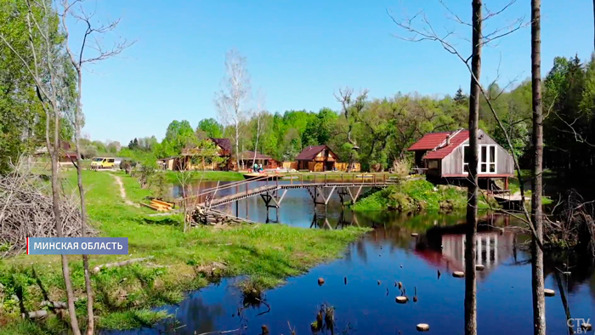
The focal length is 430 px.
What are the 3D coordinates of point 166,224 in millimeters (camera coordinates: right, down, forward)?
(-6521, 2807, 21391)

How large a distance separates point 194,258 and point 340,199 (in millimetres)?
25127

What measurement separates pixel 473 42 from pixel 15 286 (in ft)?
36.3

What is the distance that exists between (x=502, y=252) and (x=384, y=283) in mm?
7702

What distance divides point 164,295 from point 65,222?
460cm

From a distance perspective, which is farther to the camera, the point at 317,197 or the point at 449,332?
the point at 317,197

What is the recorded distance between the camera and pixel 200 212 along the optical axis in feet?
73.8

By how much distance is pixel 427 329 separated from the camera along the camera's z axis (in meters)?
11.1

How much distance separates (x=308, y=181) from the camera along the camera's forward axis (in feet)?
162

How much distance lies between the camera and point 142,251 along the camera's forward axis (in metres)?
14.6

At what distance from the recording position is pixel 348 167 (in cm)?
6481

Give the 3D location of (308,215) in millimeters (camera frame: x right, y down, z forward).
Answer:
(760, 3435, 30812)

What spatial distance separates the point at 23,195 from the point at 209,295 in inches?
271

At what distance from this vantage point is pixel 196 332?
1061 cm

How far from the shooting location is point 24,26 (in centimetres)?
1691

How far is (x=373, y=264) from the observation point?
17.5 meters

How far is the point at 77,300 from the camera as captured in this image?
10586mm

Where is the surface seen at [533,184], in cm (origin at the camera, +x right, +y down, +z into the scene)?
(425, 30, 777)

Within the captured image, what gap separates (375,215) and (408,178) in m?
6.57

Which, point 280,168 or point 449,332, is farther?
point 280,168

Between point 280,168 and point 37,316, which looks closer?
point 37,316

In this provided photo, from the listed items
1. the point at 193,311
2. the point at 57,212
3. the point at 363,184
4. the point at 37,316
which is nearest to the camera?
the point at 57,212

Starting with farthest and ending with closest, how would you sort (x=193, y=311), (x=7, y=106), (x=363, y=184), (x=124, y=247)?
(x=363, y=184), (x=7, y=106), (x=193, y=311), (x=124, y=247)
